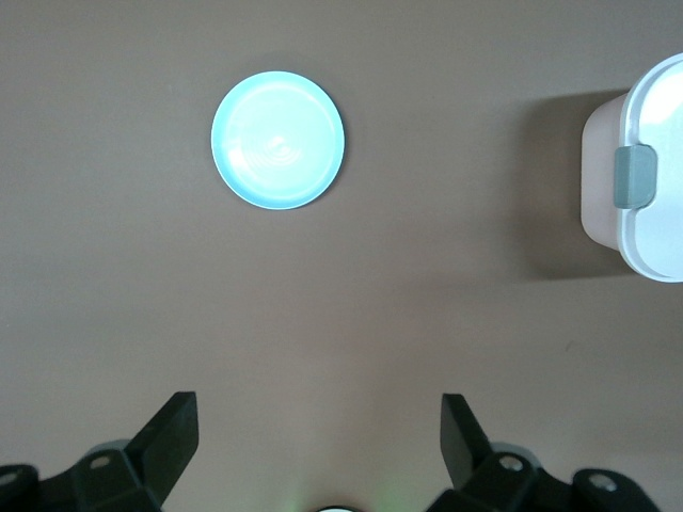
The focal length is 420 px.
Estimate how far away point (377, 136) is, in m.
0.581
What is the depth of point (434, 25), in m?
0.551
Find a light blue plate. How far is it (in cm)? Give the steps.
Position in the image: (275, 130)
Edges: (278, 72), (278, 209)
Apparent span = 209 - 72 = 137 px
Actual span: about 18.6 cm
Distance = focal length * actual span / apparent span = 420 * 18.6 / 137 = 57.0 cm
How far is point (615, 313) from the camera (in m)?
0.614
